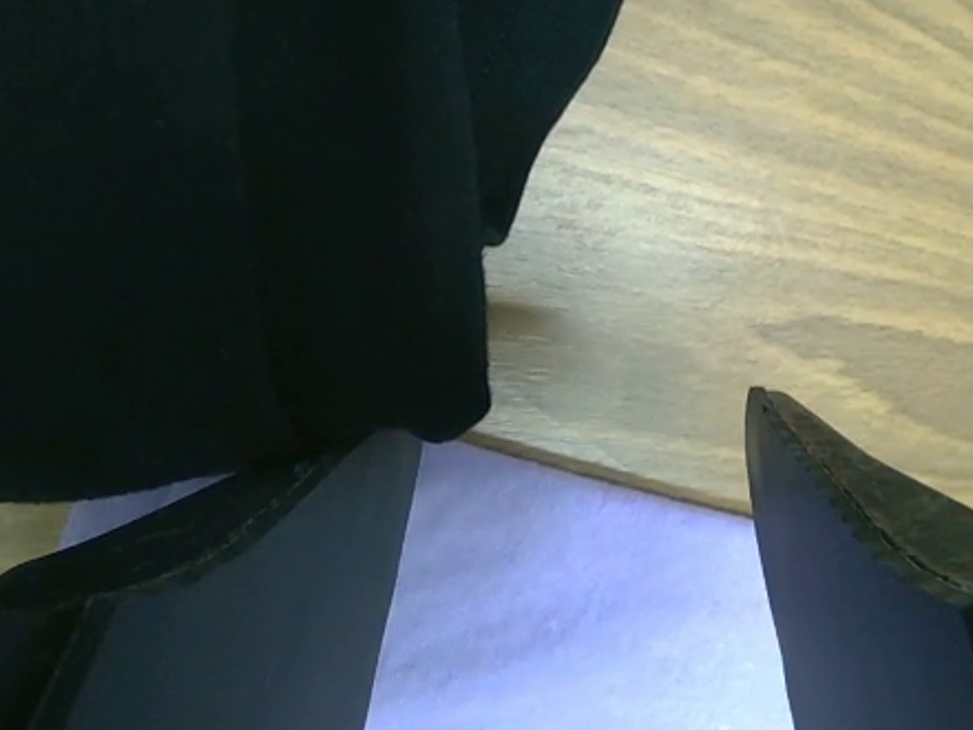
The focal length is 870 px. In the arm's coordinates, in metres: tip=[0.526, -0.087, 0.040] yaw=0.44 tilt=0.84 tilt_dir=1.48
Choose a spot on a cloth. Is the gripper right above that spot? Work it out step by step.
Cloth: pixel (250, 32)
Spot straight below the gripper: (530, 377)
Offset right in the picture ≈ -0.048 m
Offset up in the picture ≈ 0.060 m
Picture right, in the arm's axes = (cos(yaw), sin(yaw)) = (cos(0.44), sin(0.44)) = (0.905, 0.426)
Picture up, in the arm's axes = (-sin(yaw), cos(yaw)) = (-0.426, 0.905)
Move = offset right * picture right + offset up * picture up = -0.048 * (0.905, 0.426) + 0.060 * (-0.426, 0.905) = (-0.069, 0.034) m
Target = tip + move = (0.526, -0.087) + (-0.069, 0.034) = (0.457, -0.053) m
Distance to move = sqrt((-0.069)^2 + 0.034^2) = 0.077 m
Lined up (within 0.02 m)? 0.077 >= 0.02, so no
